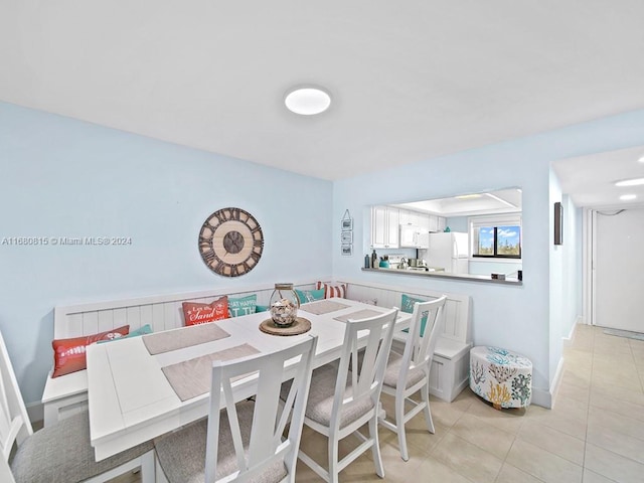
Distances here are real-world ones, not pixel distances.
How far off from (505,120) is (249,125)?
81.5 inches

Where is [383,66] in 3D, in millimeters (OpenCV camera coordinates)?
(347, -978, 1473)

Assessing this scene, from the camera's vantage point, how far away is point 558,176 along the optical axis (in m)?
2.60

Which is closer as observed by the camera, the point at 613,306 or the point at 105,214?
the point at 105,214

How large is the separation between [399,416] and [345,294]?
206 cm

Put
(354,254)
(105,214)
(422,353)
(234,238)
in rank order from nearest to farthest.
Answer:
1. (422,353)
2. (105,214)
3. (234,238)
4. (354,254)

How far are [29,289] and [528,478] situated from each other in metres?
3.58

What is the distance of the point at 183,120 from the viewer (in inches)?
83.4

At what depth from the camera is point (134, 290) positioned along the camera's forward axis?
7.82 ft

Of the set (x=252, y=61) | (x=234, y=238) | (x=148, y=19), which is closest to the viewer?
(x=148, y=19)

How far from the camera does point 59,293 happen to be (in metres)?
2.06

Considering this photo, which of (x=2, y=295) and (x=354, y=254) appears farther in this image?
(x=354, y=254)

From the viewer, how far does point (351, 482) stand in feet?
5.00

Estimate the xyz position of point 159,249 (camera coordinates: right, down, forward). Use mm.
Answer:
(-1563, 73, 2527)

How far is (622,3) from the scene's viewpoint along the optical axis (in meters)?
1.07

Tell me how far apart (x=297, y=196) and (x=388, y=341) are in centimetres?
254

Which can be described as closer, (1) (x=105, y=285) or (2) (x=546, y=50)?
(2) (x=546, y=50)

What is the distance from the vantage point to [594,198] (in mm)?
3637

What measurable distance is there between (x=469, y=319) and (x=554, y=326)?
28.9 inches

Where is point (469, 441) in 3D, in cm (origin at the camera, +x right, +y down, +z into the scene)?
(104, 141, 186)

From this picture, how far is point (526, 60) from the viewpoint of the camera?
4.65 feet

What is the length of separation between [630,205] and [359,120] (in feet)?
15.5

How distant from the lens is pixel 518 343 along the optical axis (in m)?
2.38
